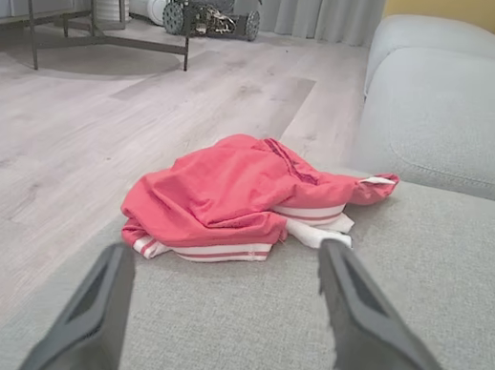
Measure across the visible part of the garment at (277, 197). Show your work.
Actual span ≈ 24.8 cm
Edge pixels: (125, 197), (385, 197)
Span in the image = 385 − 125 = 260 px
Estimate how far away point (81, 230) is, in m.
1.05
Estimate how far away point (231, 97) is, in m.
2.08
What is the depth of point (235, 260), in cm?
37.2
